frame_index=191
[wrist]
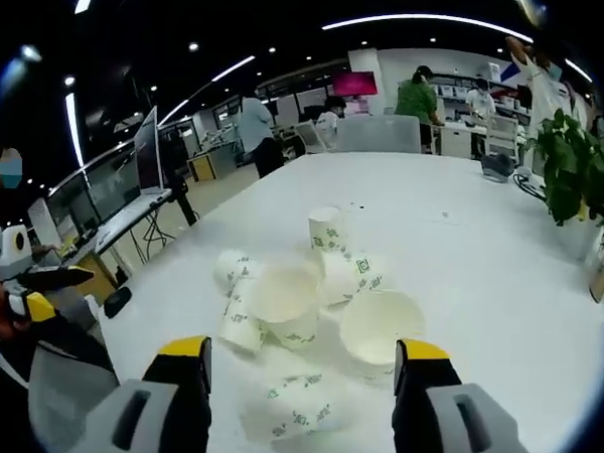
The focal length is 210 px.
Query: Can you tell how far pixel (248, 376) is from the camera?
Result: 7.9 inches
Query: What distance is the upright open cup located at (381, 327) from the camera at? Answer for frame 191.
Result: 5.9 inches
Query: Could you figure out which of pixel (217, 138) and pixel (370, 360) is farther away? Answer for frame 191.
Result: pixel (217, 138)
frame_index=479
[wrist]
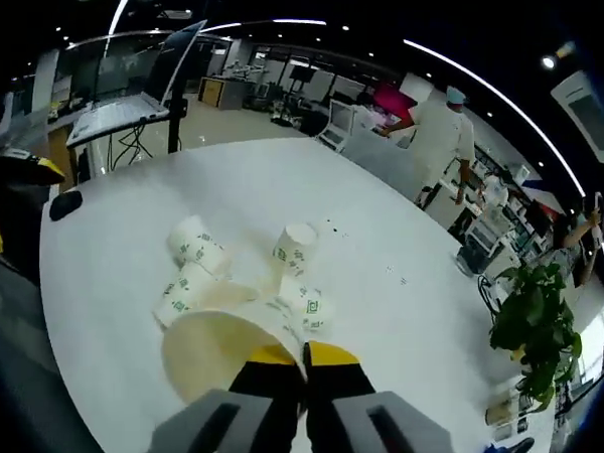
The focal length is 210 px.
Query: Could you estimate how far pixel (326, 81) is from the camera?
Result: 167.3 inches
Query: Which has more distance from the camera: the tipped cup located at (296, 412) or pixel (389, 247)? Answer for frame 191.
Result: pixel (389, 247)
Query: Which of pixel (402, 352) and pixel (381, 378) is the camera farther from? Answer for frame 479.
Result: pixel (402, 352)
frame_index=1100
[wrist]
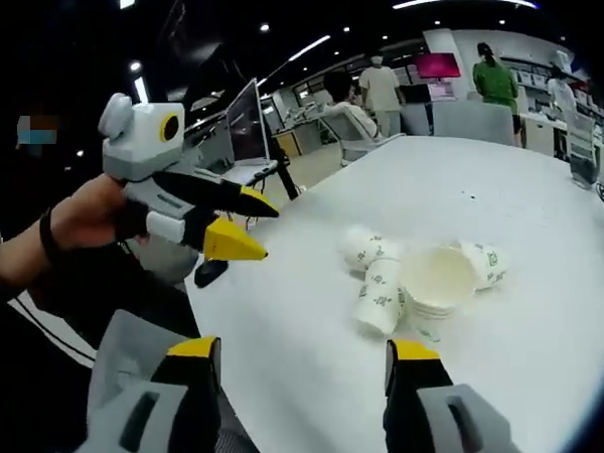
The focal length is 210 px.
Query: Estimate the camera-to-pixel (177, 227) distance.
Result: 4.9 inches
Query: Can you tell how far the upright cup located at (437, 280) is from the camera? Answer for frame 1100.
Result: 6.1 inches
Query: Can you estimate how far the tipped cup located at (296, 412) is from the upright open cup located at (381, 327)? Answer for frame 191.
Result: 3.9 inches
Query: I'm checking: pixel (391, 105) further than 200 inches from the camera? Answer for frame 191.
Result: no
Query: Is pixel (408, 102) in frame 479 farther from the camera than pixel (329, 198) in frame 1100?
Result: yes
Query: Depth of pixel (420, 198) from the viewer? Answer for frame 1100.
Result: 18.0 inches
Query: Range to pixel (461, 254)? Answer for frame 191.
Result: 11.5 inches
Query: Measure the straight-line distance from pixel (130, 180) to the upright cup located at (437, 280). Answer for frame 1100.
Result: 10.9 inches
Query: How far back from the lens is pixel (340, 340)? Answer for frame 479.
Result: 11.3 inches
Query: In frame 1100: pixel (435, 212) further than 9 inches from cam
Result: yes
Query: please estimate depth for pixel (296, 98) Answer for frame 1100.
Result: 208.9 inches
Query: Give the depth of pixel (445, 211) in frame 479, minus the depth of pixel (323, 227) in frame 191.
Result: 70.2 inches
